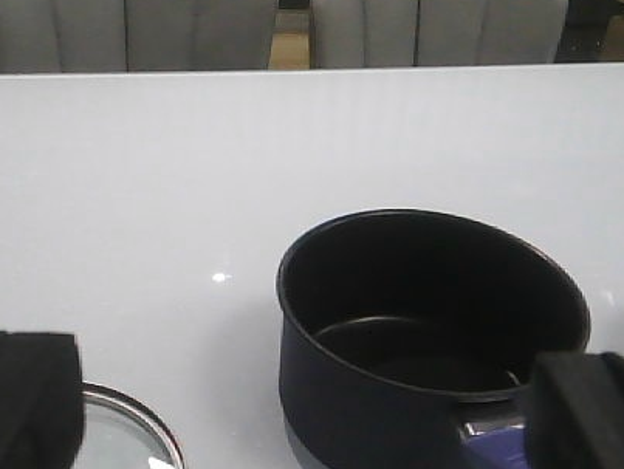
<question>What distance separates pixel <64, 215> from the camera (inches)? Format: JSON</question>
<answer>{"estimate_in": 24.8}</answer>
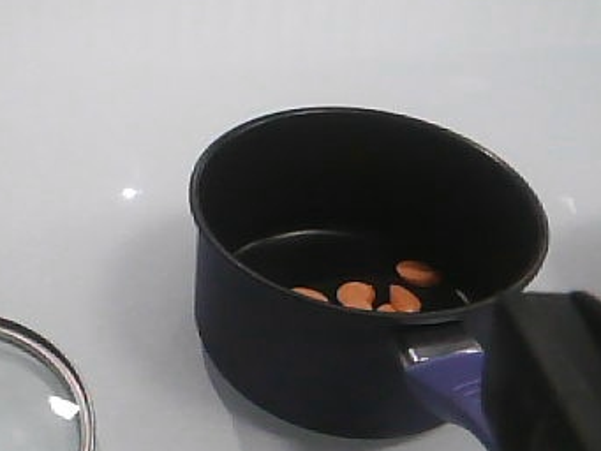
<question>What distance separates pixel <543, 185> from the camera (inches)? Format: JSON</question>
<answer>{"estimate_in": 24.0}</answer>
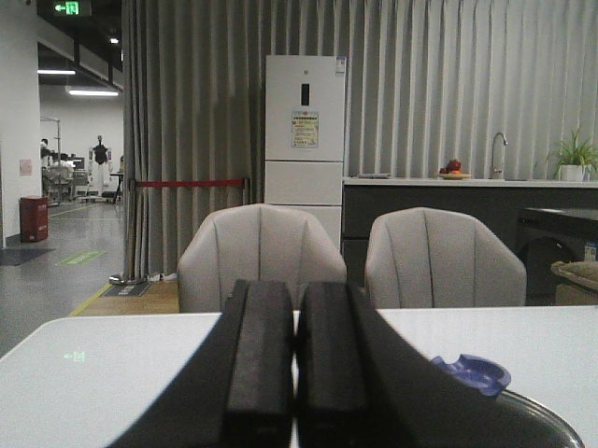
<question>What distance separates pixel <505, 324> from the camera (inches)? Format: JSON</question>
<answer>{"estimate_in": 35.5}</answer>
